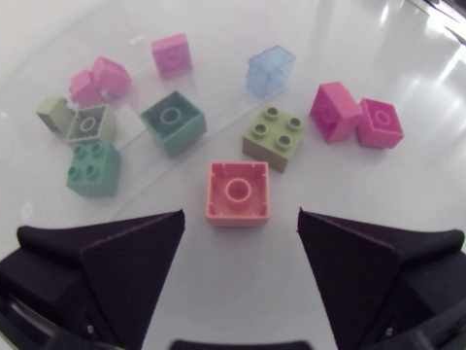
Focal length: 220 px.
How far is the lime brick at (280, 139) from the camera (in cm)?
12.9
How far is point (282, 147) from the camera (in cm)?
12.4
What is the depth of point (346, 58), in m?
0.20
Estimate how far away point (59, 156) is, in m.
0.15
